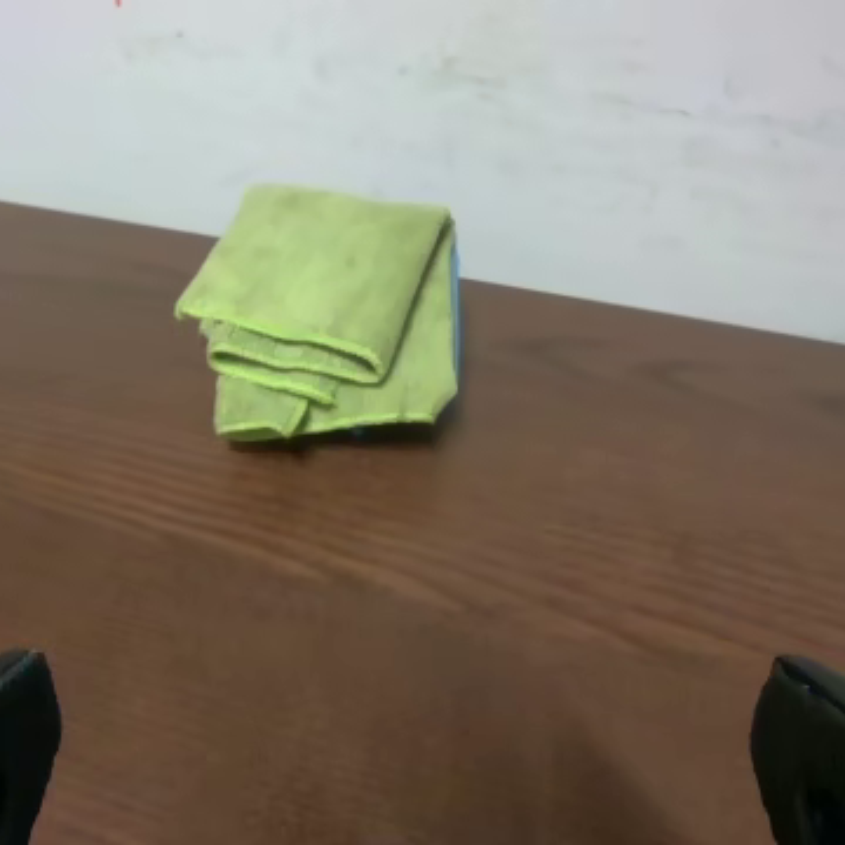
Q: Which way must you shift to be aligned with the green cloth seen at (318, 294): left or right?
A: left
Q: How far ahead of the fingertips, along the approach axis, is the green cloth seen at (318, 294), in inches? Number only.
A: 12.6
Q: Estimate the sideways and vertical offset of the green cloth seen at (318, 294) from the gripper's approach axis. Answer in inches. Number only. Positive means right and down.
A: (-1.7, 1.7)
